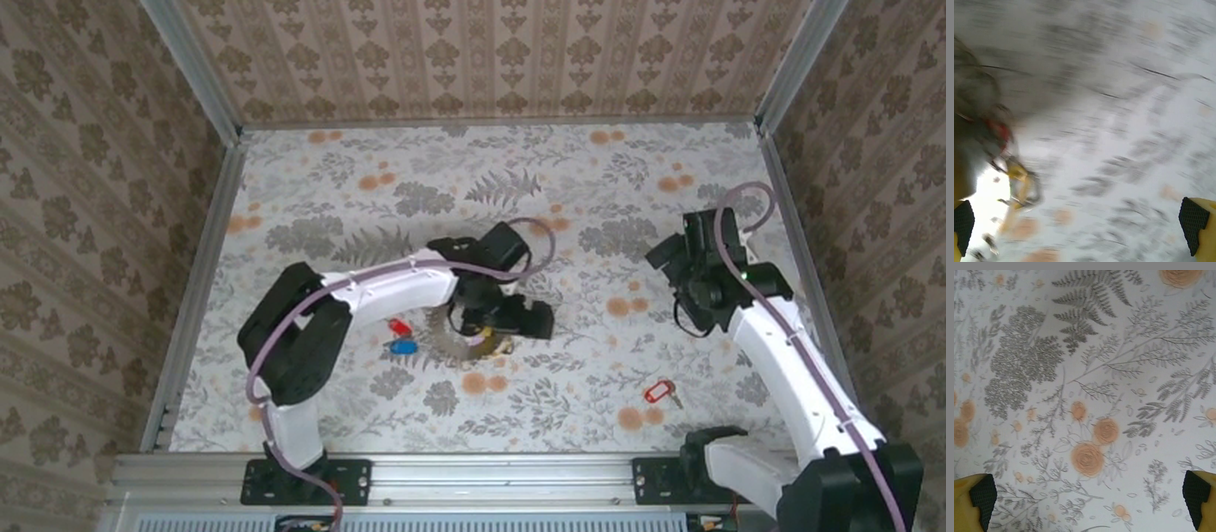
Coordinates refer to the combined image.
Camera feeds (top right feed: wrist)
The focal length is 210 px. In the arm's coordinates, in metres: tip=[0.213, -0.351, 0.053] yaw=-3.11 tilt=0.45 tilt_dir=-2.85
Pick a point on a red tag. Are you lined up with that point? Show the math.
Red tag: pixel (999, 131)
Spot straight below the gripper: (1047, 168)
Gap right in the image ≈ -0.024 m
Gap up in the image ≈ 0.028 m
Image right, in the arm's axes = (cos(yaw), sin(yaw)) = (cos(-3.11), sin(-3.11)) = (-1.000, -0.032)
Image up, in the arm's axes = (-sin(yaw), cos(yaw)) = (0.032, -1.000)
Move = gap right * image right + gap up * image up = -0.024 * (-1.000, -0.032) + 0.028 * (0.032, -1.000) = (0.025, -0.027) m
New position = tip + move = (0.213, -0.351) + (0.025, -0.027) = (0.238, -0.378) m
Distance to move = sqrt(0.025^2 + (-0.027)^2) = 0.037 m
Lined up (within 0.02 m)? 0.037 >= 0.02, so no
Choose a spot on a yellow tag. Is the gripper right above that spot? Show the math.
Yellow tag: pixel (1018, 174)
Spot straight below the gripper: (1047, 168)
Gap right in the image ≈ -0.017 m
Gap up in the image ≈ 0.001 m
Image right, in the arm's axes = (cos(yaw), sin(yaw)) = (cos(-3.11), sin(-3.11)) = (-1.000, -0.032)
Image up, in the arm's axes = (-sin(yaw), cos(yaw)) = (0.032, -1.000)
Move = gap right * image right + gap up * image up = -0.017 * (-1.000, -0.032) + 0.001 * (0.032, -1.000) = (0.017, 0.000) m
New position = tip + move = (0.213, -0.351) + (0.017, 0.000) = (0.230, -0.351) m
Distance to move = sqrt(0.017^2 + 0.000^2) = 0.017 m
Lined up (within 0.02 m)? 0.017 < 0.02, so yes
